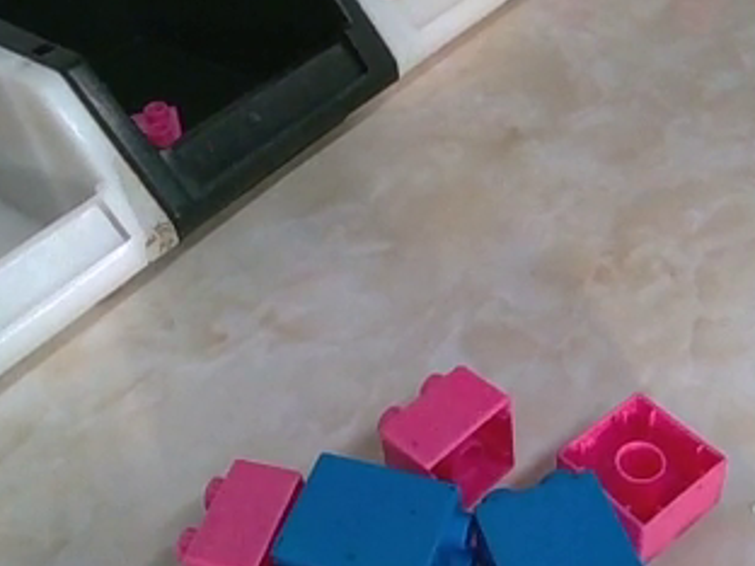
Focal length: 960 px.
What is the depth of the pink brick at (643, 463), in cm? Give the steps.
Actual size ≈ 3.6 cm
Endpoints: (603, 418), (695, 521)
Size in the image = √((695 − 603)² + (521 − 418)²) = 138 px
Depth = focal length × actual size ÷ size in the image = 960 × 3.6 ÷ 138 = 25.0 cm
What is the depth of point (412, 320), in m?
0.326
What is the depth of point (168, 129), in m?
0.382
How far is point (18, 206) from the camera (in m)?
0.383
